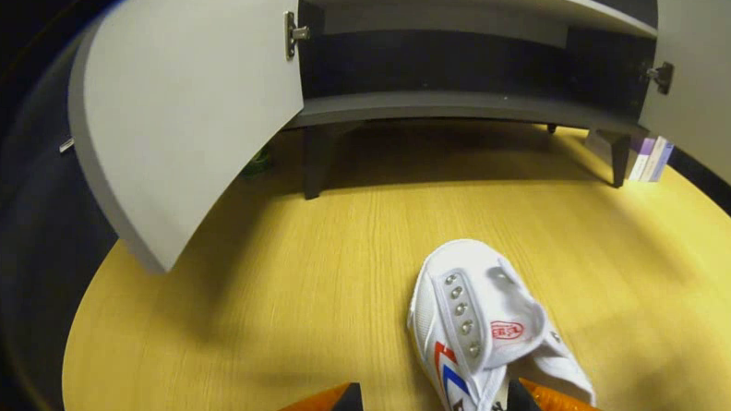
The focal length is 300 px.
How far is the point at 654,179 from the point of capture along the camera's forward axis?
0.334 meters

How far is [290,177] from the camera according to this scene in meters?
0.417

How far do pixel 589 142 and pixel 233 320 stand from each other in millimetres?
647

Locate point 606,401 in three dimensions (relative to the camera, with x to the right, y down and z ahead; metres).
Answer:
(0.166, 0.155, 0.109)

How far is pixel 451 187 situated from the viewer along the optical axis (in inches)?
13.81

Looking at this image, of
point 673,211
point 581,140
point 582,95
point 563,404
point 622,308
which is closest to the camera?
point 563,404

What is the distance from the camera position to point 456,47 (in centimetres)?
43.8

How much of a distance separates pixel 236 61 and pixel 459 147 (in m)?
0.375

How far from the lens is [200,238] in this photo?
1.079ft

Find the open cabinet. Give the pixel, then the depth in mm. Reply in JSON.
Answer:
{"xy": [476, 108], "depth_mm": 268}

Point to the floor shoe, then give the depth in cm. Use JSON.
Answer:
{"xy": [485, 357], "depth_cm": 12.2}

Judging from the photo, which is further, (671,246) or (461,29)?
(461,29)

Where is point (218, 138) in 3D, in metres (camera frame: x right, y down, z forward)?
(-0.085, -0.046, 0.150)

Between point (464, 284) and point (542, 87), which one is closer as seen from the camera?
point (464, 284)

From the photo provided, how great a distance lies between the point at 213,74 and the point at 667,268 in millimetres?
453

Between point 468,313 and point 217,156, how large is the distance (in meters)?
0.179

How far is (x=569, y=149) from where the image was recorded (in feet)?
1.447

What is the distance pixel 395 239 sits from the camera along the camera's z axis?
0.285 m

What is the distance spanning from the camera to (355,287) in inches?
9.51
